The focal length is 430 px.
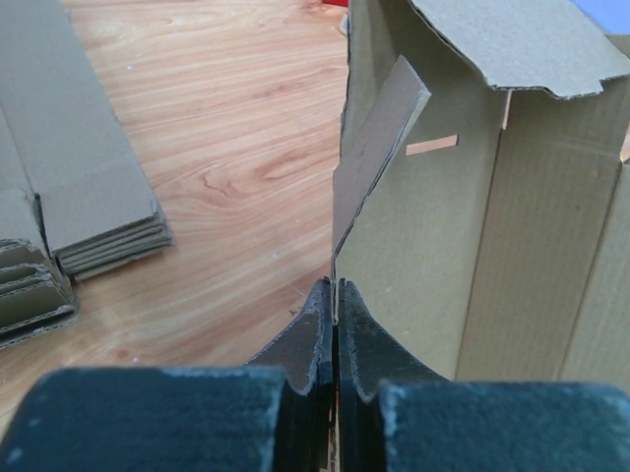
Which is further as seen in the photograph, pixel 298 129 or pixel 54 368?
pixel 298 129

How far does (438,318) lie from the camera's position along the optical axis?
199 millimetres

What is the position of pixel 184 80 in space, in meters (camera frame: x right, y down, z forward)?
(-0.109, -0.131, 0.365)

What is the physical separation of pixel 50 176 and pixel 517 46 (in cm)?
25.6

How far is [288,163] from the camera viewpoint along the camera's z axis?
1.123 feet

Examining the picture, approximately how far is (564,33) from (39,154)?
0.913 ft

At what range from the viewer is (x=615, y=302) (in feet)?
0.503

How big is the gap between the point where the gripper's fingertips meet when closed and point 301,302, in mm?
133

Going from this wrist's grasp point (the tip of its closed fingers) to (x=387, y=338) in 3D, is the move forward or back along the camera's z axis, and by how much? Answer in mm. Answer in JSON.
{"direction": "back", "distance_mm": 56}

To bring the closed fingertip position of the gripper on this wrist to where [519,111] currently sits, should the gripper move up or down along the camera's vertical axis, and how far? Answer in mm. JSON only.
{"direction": "up", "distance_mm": 66}

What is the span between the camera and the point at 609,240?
144 millimetres

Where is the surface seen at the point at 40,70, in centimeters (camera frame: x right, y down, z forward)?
(-18.1, -11.0, 29.2)

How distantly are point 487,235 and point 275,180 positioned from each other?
0.185m

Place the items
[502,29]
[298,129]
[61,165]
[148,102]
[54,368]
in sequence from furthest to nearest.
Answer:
1. [298,129]
2. [148,102]
3. [61,165]
4. [54,368]
5. [502,29]

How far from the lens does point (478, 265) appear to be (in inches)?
7.55

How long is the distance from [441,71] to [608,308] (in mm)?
110

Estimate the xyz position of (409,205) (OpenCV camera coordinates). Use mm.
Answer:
(38, -12, 167)

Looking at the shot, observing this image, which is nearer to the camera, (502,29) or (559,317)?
(502,29)

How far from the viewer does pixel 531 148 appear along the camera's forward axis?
15.7cm

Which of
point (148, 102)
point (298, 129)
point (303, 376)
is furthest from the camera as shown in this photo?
point (298, 129)

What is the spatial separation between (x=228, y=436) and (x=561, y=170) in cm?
15.7

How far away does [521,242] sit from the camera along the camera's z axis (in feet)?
0.560

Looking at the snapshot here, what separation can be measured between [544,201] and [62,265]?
231 mm

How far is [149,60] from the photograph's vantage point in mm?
368

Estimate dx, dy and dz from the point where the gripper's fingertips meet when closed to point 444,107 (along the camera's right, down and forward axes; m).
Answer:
(0.039, -0.066, 0.004)

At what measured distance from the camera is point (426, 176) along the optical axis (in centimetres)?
16.4

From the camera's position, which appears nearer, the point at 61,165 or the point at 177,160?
the point at 61,165
